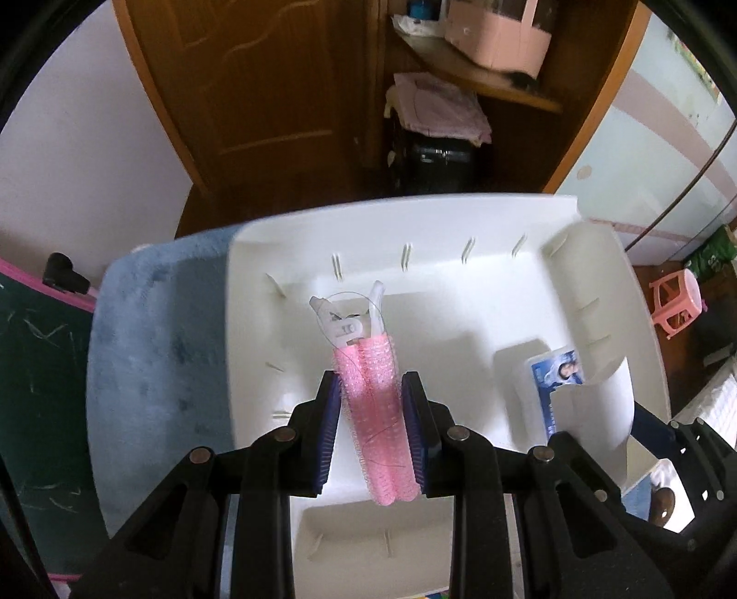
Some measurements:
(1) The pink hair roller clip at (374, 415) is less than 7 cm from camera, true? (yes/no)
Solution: No.
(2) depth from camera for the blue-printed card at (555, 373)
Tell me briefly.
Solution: Close to 18.6 cm.
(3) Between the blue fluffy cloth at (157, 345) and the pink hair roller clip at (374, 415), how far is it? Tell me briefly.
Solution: Somewhere around 23.8 cm.
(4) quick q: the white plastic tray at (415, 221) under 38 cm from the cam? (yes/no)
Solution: Yes.
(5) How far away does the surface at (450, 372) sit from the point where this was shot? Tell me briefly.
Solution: It's 22.1 cm away.
